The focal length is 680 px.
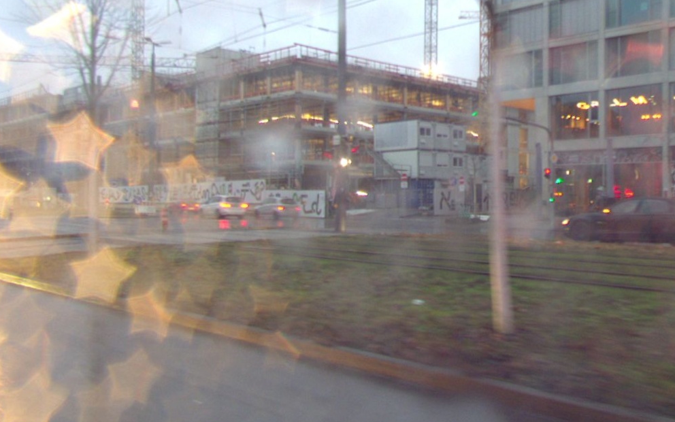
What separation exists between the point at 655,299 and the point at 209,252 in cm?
1111

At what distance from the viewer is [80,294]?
403 inches

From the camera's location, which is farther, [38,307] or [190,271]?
[190,271]

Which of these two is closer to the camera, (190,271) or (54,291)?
(54,291)

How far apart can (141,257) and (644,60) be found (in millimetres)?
33785

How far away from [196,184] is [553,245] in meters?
63.5

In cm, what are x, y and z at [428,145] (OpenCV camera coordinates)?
(891, -617, 6534)

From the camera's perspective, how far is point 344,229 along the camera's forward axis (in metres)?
25.7

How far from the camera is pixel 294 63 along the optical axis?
7356cm

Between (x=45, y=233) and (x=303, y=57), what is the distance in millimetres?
52415

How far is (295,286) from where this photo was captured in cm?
1103

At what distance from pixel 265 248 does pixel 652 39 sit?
30.9m

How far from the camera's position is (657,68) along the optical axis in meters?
38.2

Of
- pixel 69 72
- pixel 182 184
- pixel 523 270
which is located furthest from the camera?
pixel 182 184

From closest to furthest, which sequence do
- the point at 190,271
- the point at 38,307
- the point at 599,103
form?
the point at 38,307 < the point at 190,271 < the point at 599,103

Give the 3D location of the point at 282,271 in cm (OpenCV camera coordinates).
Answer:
(-98, 107, 1288)

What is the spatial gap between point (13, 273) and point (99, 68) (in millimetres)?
4496

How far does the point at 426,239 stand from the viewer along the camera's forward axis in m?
20.8

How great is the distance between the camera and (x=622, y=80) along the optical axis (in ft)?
131

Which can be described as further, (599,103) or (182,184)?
(182,184)

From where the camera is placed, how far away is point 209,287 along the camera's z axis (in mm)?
10515

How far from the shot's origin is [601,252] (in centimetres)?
1553

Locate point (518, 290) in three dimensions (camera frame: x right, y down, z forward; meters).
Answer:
(2.59, 1.10, 9.44)
